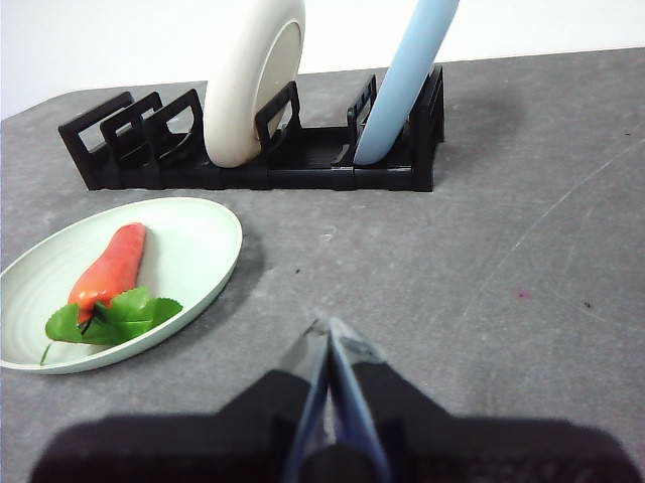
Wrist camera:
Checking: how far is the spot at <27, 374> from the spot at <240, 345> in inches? 5.8 in.
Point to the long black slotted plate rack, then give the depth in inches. <303, 151>, 20.3 in
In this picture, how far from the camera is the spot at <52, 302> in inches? 14.4 in.
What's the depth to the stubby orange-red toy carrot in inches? 13.1 in.
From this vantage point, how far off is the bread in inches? No bread in this image.
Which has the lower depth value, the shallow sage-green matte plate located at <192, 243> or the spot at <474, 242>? The spot at <474, 242>.
